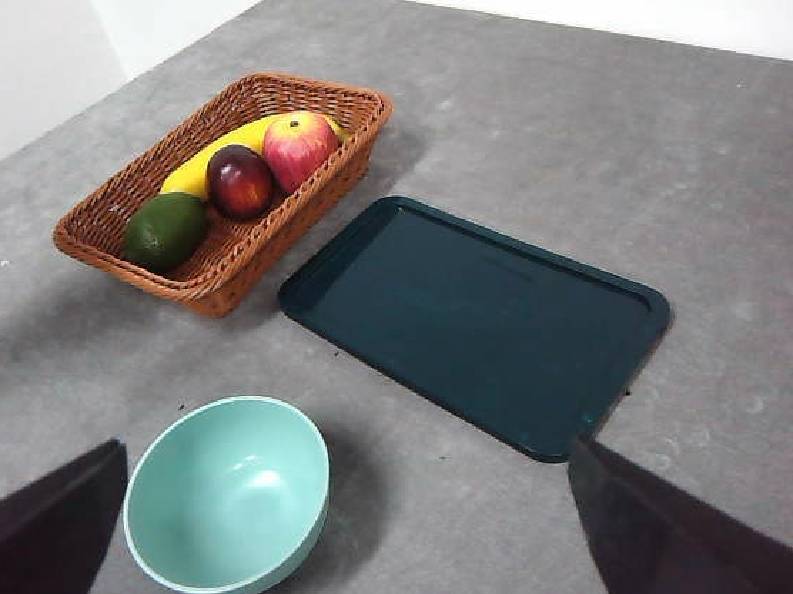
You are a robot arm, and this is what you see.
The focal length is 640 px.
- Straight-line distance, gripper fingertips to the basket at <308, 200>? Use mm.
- ~429 mm
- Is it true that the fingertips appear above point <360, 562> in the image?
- yes
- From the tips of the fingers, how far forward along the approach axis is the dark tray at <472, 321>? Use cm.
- ~33.9 cm
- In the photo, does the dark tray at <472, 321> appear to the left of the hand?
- no
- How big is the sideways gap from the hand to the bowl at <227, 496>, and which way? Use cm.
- 7.7 cm left
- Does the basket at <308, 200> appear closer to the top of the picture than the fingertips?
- yes
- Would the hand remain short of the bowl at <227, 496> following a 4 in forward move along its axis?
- yes
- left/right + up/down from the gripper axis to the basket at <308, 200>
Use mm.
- 33 mm left; 40 mm down
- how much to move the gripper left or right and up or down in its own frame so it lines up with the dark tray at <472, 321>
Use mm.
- 93 mm right; 114 mm down
